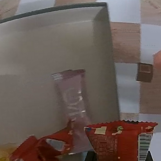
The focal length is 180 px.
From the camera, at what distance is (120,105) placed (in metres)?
0.21

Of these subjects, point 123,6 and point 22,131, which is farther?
point 123,6

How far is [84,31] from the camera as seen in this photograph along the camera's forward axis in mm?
246

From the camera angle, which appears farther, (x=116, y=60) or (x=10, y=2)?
(x=10, y=2)

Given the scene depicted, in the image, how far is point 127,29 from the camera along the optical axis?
241 mm

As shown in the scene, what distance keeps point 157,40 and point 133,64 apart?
1.99 inches

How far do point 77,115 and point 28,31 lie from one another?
0.15 metres

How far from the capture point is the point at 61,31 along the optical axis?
0.25 metres

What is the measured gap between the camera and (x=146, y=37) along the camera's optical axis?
0.766ft

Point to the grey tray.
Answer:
(33, 42)

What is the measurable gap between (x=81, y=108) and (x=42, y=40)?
0.12 m

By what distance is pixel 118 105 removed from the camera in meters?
0.21

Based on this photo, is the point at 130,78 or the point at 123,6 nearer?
the point at 130,78

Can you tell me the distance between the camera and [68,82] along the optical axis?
0.21 m

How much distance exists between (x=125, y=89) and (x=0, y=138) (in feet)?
0.58

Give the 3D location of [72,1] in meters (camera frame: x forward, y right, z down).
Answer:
(0.268, -0.018, -0.123)

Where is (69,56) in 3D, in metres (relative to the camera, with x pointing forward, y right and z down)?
(0.237, -0.015, -0.031)

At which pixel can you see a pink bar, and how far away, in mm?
(73, 98), 203 mm

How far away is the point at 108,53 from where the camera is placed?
0.758 ft

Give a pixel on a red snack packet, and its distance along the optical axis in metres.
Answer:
(119, 146), 0.095 metres
